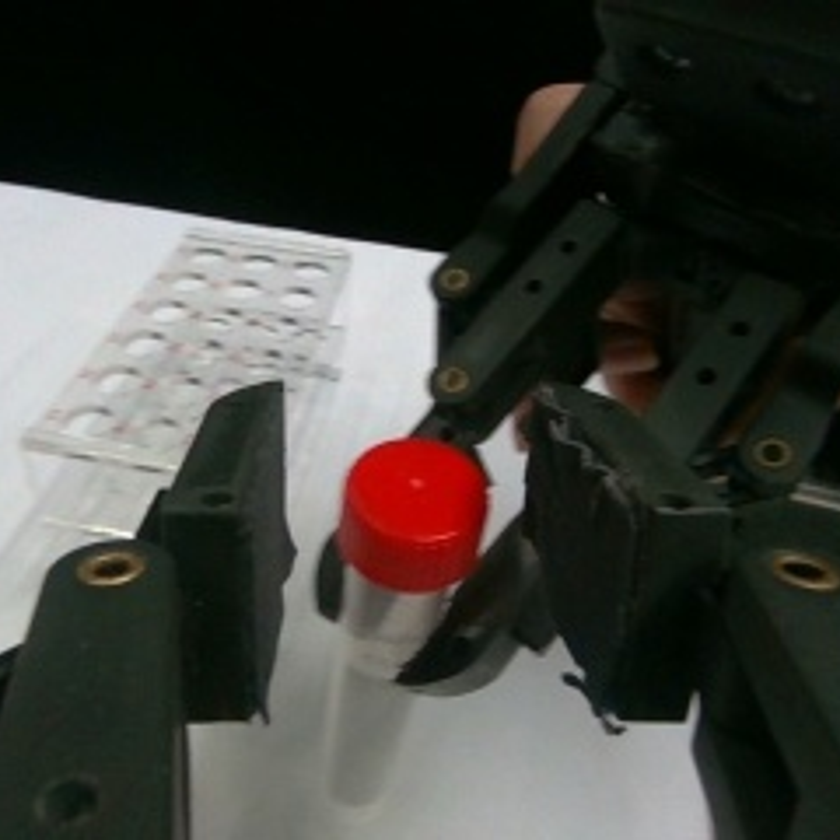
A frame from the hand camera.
Camera distance of the red cap at (414, 512)? No need to be exact. Reply in plain English.
Depth: 106 millimetres.
Is the breadth of the red cap at (414, 512) smaller than 9.6 millimetres? Return a boolean.
false
